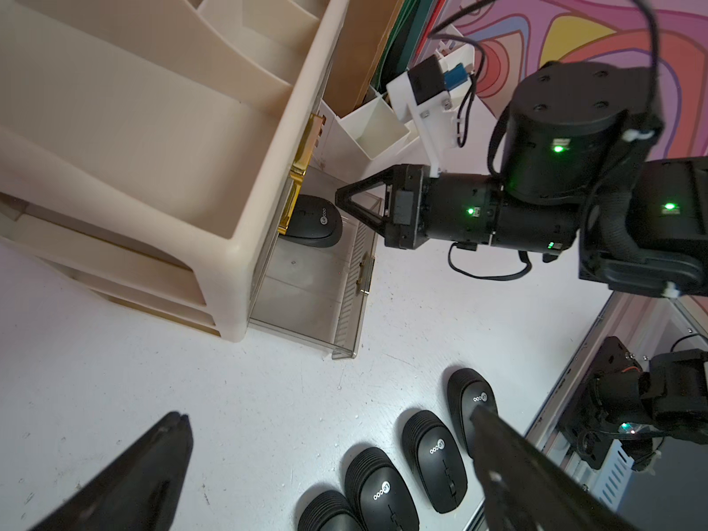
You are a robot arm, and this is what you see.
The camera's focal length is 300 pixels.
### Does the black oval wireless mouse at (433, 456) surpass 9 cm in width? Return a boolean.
False

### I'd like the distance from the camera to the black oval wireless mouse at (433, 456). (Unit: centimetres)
33.5 cm.

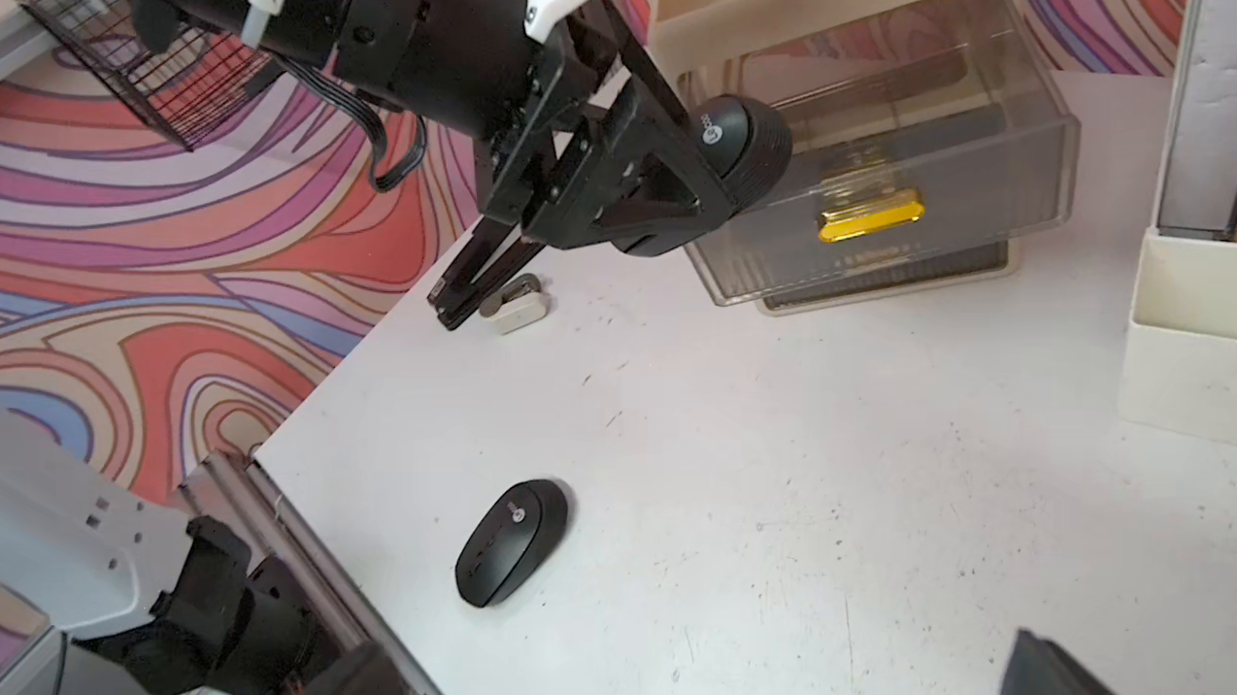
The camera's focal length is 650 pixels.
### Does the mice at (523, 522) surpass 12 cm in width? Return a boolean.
False

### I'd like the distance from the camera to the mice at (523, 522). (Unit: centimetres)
49.1 cm.

